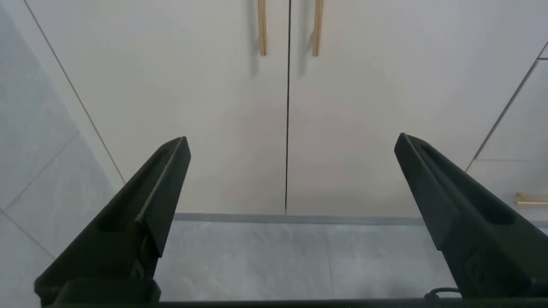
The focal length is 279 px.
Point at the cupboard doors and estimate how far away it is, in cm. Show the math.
Location: (342, 110)
Edges: (289, 108), (502, 108)
Apparent size = 502 - 289 = 213 px
Real size ≈ 40.0 cm
Depth = focal length · real size / apparent size = 279 · 40.0 / 213 = 52.4 cm
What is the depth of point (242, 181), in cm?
65.6
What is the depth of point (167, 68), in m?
0.459
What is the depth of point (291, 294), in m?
0.704
